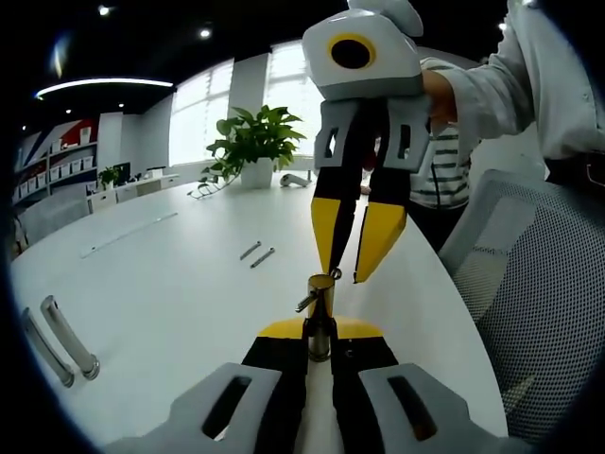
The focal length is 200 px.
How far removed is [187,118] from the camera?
2.742 m

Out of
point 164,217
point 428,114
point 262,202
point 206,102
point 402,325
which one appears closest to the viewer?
point 428,114

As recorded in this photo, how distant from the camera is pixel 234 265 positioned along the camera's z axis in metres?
0.225

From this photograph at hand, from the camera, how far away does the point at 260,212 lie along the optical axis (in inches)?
17.61

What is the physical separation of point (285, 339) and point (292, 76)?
2.971 metres

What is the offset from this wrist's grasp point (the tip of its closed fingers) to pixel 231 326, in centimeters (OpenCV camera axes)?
(-7.1, 1.8, 1.9)

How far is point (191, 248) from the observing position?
25.6 centimetres

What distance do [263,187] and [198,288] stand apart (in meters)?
0.686

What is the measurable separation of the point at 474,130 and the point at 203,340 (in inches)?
11.44

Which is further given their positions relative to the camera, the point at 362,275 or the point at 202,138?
the point at 202,138

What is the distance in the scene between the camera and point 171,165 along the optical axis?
3.099 meters

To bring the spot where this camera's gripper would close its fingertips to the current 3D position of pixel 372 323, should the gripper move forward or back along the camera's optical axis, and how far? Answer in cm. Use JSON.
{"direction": "forward", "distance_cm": 3.1}

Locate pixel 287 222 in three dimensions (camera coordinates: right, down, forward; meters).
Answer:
(-0.056, -0.015, 0.387)

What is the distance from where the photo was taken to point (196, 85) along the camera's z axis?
251.1cm

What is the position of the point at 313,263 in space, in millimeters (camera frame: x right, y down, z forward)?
(-4, 40, 239)

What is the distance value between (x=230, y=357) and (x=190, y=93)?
4.377 m

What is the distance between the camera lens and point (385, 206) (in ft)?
0.343

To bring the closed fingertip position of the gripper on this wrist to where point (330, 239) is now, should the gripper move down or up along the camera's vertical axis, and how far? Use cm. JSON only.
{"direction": "up", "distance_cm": 5.3}

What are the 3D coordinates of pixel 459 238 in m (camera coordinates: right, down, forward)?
(0.215, 0.013, 0.244)

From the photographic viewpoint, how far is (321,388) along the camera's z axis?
0.092 meters

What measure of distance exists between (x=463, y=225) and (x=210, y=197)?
0.711m

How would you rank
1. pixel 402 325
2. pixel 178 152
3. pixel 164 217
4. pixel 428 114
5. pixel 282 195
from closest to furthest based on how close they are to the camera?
pixel 428 114 → pixel 402 325 → pixel 164 217 → pixel 282 195 → pixel 178 152

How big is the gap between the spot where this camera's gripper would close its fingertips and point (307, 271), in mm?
107

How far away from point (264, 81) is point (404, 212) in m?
3.039

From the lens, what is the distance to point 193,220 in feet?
1.243

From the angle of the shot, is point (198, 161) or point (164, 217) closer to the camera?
point (164, 217)

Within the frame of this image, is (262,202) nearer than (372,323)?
No
